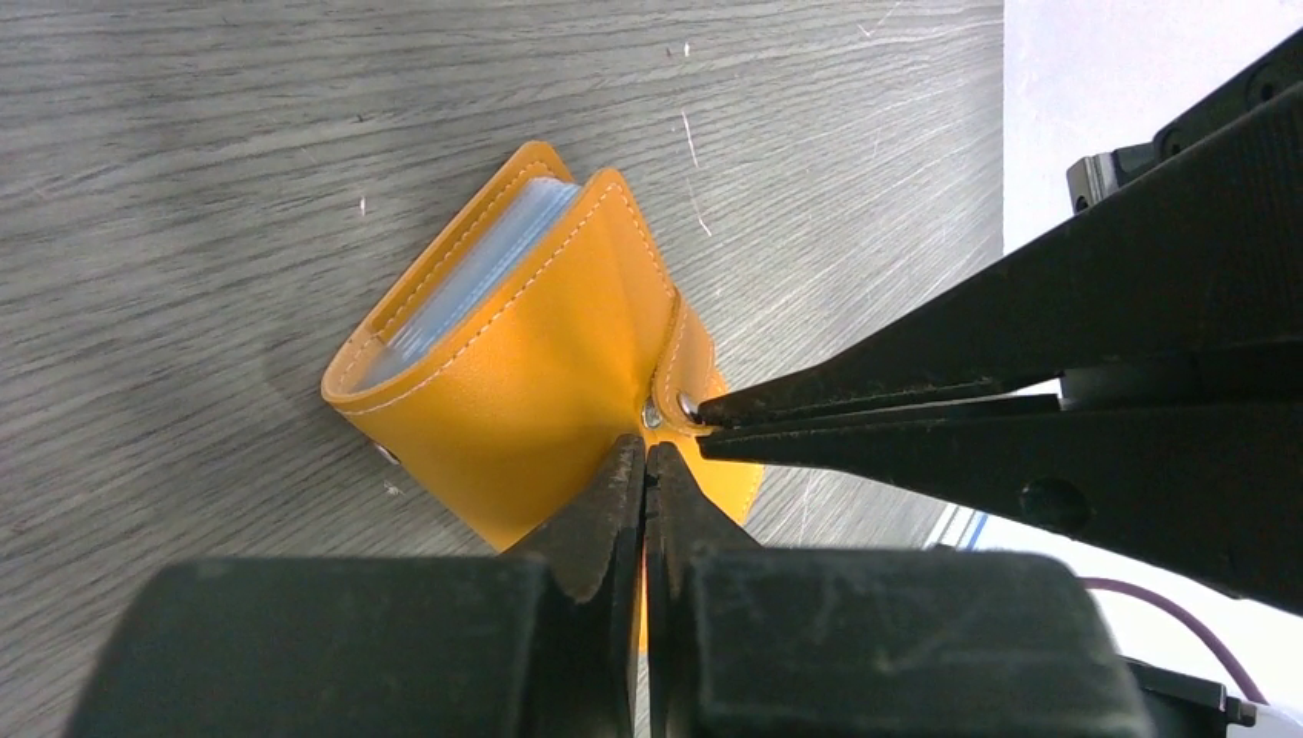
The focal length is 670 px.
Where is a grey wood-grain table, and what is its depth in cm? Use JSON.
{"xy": [183, 154], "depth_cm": 10.1}
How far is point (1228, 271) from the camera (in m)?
0.065
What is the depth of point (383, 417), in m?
0.112
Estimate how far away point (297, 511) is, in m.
0.120
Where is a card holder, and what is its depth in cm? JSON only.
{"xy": [523, 352], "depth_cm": 11.9}
